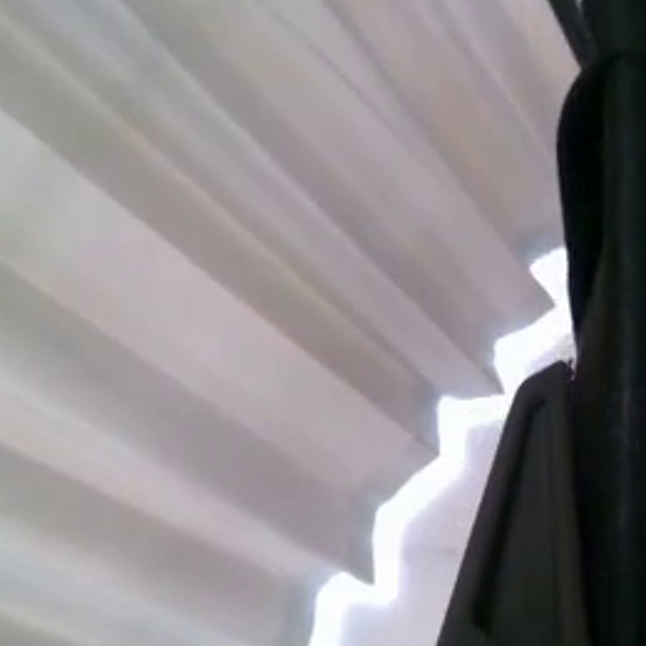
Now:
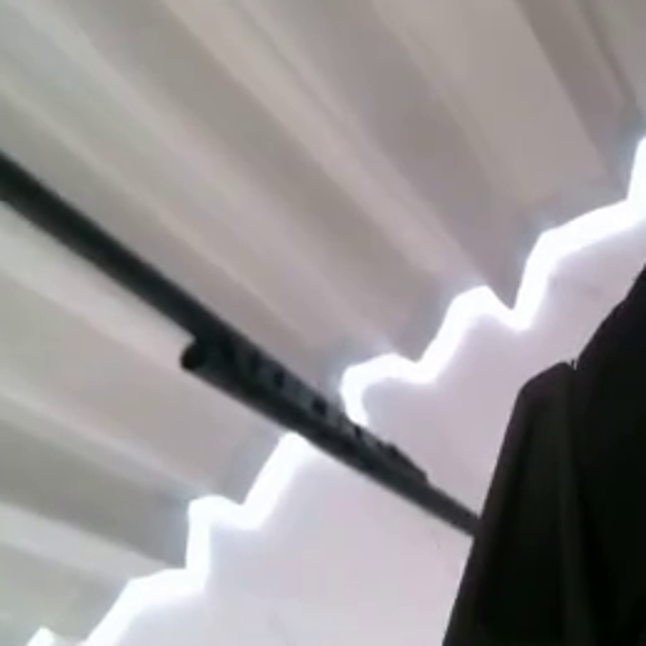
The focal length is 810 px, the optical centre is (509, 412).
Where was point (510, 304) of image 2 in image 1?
[371, 581]
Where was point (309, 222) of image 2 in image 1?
[157, 577]
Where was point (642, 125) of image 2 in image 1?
[434, 393]
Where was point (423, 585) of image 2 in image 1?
out of view
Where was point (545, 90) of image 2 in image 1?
[339, 396]
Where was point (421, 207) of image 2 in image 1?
[259, 527]
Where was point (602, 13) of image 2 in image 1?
[368, 321]
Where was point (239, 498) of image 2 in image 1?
out of view
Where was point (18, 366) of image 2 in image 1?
out of view
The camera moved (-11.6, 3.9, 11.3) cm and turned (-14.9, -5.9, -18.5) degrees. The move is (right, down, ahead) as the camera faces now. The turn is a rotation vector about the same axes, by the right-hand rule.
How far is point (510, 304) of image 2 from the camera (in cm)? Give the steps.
In image 1: (371, 581)
Lens distortion: small
Corrected for the turn = (371, 581) rotated by (14.9, 5.9, 18.5) degrees = (444, 333)
Parallax in x = 444 − 510 = -66 px
Pixels from centre = 444 − 509 = -65 px
Depth = (focal length × move right − pixels from centre × move ahead) ÷ parallax = (810 × (-11.6) − (-65) × 11.3) ÷ (-66) = (-9396 − (-734.5)) ÷ (-66) = -8661.5 ÷ (-66) = 131.2 cm
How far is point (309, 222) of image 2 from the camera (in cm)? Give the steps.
In image 1: (157, 577)
Lens distortion: small
Corrected for the turn = (157, 577) rotated by (14.9, 5.9, 18.5) degrees = (252, 263)
Parallax in x = 252 − 309 = -57 px
Pixels from centre = 252 − 509 = -257 px
Depth = (focal length × move right − pixels from centre × move ahead) ÷ parallax = (810 × (-11.6) − (-257) × 11.3) ÷ (-57) = (-9396 − (-2904.1)) ÷ (-57) = -6491.9 ÷ (-57) = 113.9 cm
